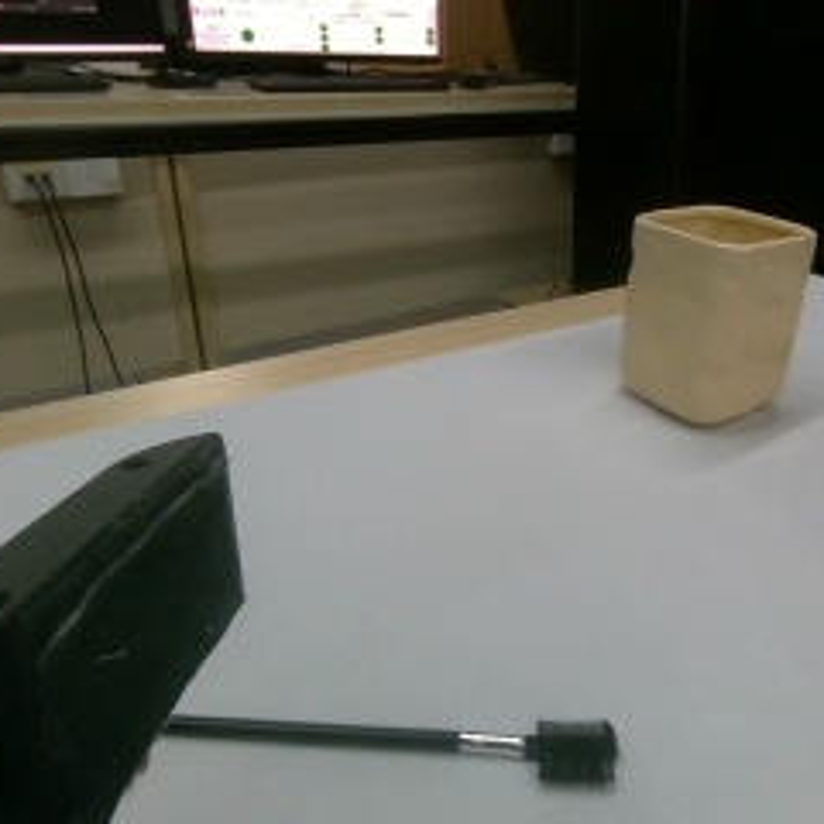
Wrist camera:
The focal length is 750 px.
need width of the cup at pixel (x=719, y=310)
=> 9.7cm
What's nearer the camera in this picture, the thin brush at pixel (x=393, y=736) or the cup at pixel (x=719, y=310)?
=> the thin brush
